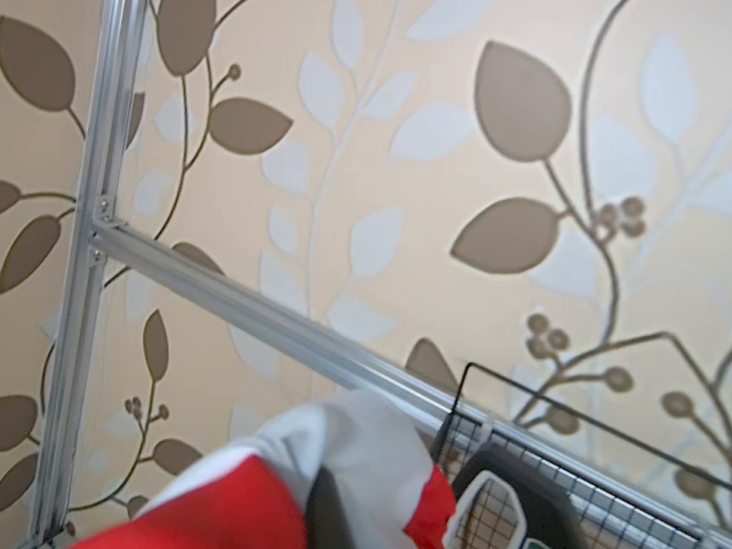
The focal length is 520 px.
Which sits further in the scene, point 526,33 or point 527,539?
point 526,33

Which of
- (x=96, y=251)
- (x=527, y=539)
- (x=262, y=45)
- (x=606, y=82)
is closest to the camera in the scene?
(x=527, y=539)

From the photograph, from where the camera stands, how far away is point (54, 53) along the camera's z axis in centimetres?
50.7

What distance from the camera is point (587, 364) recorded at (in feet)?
1.485

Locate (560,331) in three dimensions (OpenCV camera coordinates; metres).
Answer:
(0.153, 0.039, 0.455)

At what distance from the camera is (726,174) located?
0.396m

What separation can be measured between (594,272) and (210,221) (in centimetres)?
38.1

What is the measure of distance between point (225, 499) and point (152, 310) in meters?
0.594

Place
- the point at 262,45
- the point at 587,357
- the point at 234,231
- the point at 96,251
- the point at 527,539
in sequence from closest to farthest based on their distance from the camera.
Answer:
the point at 527,539 → the point at 587,357 → the point at 262,45 → the point at 234,231 → the point at 96,251

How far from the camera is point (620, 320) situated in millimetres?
438

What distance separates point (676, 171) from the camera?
0.405 metres

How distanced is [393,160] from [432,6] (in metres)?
0.131

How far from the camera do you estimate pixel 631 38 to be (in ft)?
1.308

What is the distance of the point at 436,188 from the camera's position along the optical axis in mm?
470

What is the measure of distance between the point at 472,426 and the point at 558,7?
326mm

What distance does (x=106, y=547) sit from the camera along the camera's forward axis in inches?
2.88

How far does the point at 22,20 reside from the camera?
46.3 centimetres

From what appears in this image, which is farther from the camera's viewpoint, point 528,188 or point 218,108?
point 218,108

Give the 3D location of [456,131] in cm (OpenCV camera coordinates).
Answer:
(7.7, -11.8, 45.5)

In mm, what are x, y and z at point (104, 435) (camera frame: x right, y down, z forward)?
(-357, 203, 696)

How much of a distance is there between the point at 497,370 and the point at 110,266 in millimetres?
480

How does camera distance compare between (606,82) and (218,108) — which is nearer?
(606,82)

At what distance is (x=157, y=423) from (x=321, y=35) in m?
0.480
